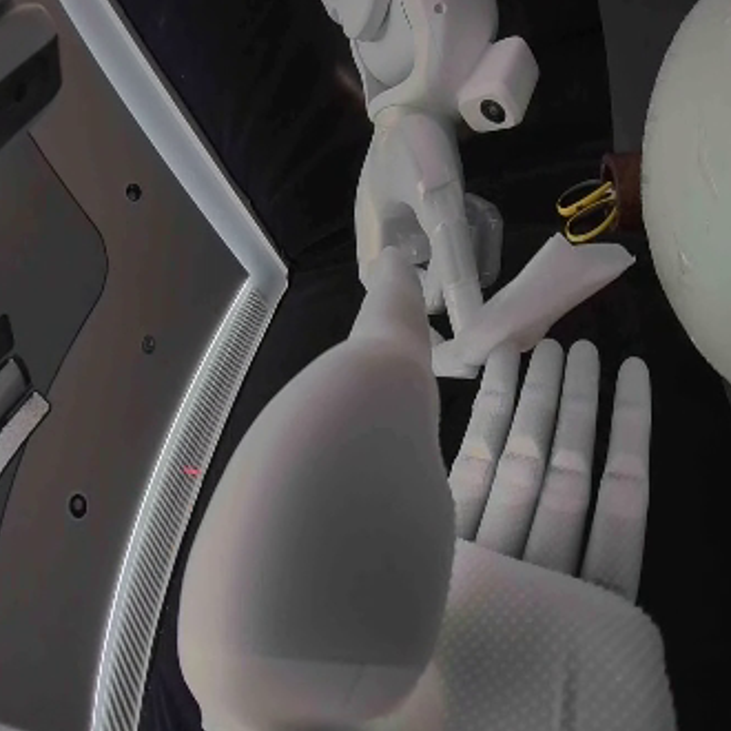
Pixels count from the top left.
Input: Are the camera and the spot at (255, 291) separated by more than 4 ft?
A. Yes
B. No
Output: A. Yes
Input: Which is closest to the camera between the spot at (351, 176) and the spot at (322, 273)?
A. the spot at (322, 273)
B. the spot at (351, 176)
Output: B. the spot at (351, 176)
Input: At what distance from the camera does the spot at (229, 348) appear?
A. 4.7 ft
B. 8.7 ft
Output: A. 4.7 ft
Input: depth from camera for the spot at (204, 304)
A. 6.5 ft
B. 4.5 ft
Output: B. 4.5 ft
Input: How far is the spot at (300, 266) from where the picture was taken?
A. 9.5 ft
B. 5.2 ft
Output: B. 5.2 ft
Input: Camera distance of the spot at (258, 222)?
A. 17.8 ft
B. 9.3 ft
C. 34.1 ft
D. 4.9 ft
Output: D. 4.9 ft
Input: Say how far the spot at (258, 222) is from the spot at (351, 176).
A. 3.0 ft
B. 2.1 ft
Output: B. 2.1 ft
